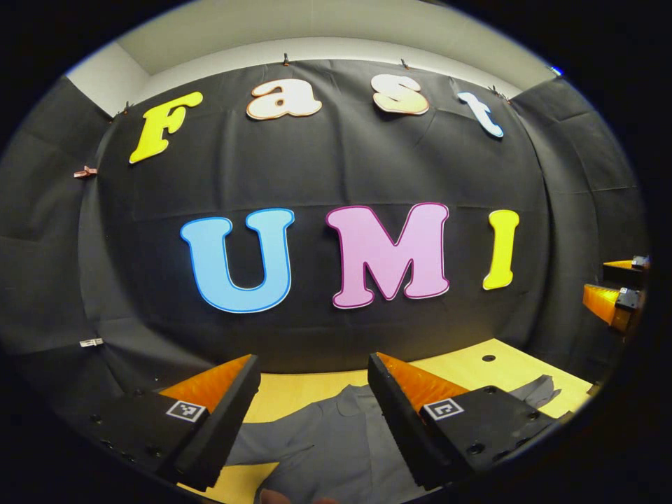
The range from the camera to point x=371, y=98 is 56.1 centimetres.
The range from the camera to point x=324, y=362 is 67.0 centimetres.
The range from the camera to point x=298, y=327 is 62.9 centimetres.
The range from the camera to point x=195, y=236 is 53.9 centimetres.
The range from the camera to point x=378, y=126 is 57.7 centimetres.
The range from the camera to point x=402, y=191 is 60.0 centimetres.
